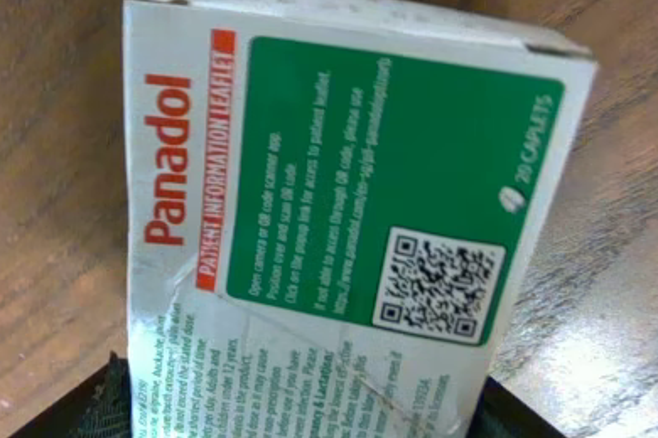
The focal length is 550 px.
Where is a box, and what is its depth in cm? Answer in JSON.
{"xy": [353, 122], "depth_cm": 5.9}
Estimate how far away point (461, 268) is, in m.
0.064
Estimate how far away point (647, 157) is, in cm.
8.4
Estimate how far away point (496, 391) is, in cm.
8.0
